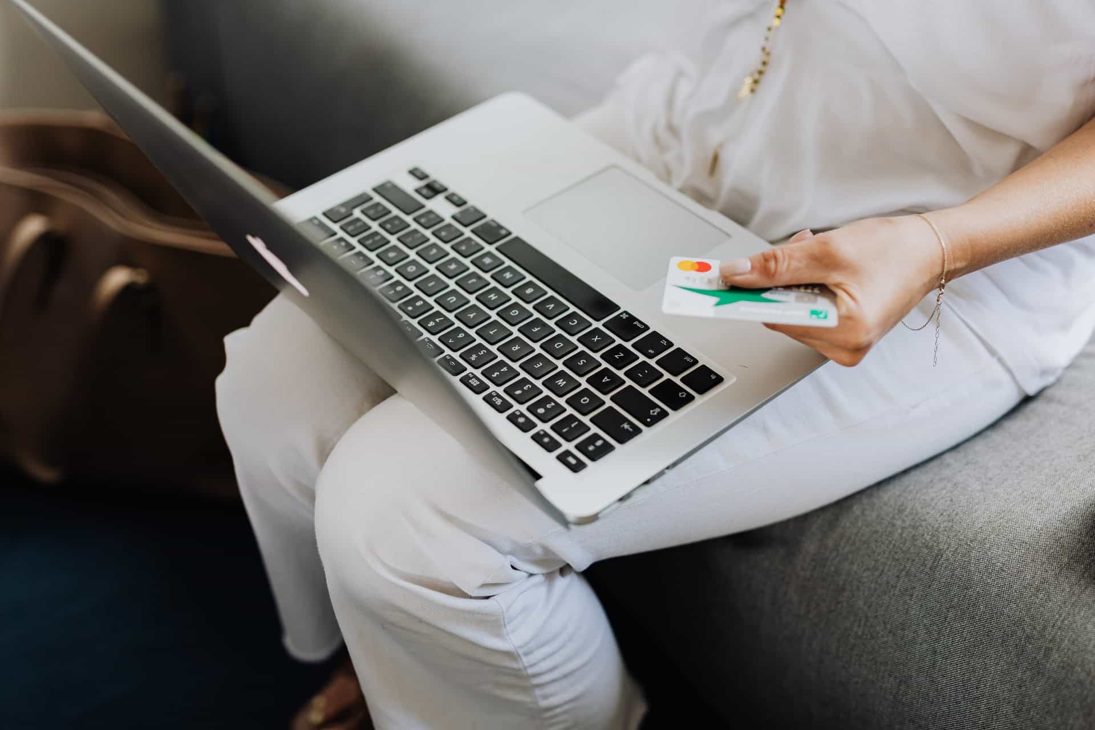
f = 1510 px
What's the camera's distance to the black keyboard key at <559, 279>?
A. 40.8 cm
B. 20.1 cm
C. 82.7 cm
C
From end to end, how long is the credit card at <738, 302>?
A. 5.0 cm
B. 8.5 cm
B
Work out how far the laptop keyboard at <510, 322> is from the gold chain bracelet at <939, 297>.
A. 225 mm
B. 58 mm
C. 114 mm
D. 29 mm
A
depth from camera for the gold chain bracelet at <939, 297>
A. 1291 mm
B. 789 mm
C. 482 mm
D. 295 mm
B
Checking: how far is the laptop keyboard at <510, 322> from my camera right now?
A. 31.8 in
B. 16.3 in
A
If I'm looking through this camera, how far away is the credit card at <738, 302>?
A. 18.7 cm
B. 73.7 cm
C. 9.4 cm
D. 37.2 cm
B
